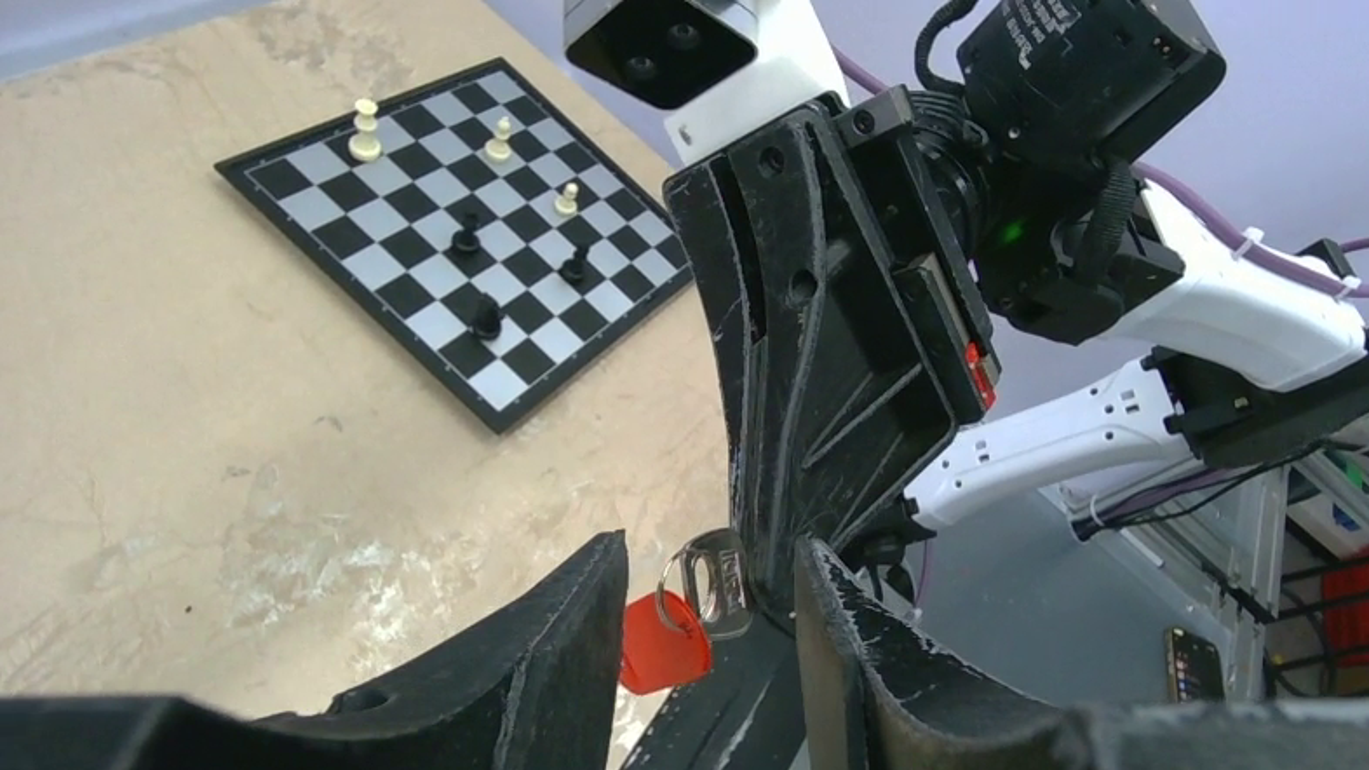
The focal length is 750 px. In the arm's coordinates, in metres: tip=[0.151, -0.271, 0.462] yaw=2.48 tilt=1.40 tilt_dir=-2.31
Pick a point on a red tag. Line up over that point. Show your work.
Red tag: pixel (664, 654)
Going straight down, the gripper lands at: (667, 584)
Gap right in the image ≈ 0.004 m
Gap up in the image ≈ -0.012 m
Image right, in the arm's axes = (cos(yaw), sin(yaw)) = (cos(2.48), sin(2.48)) = (-0.789, 0.614)
Image up, in the arm's axes = (-sin(yaw), cos(yaw)) = (-0.614, -0.789)
Move = gap right * image right + gap up * image up = 0.004 * (-0.789, 0.614) + (-0.012) * (-0.614, -0.789) = (0.004, 0.012) m
Target = tip + move = (0.151, -0.271) + (0.004, 0.012) = (0.155, -0.259) m
Length of the move = sqrt(0.004^2 + 0.012^2) = 0.013 m
Lined up to begin with (within 0.02 m)? 0.013 < 0.02, so yes
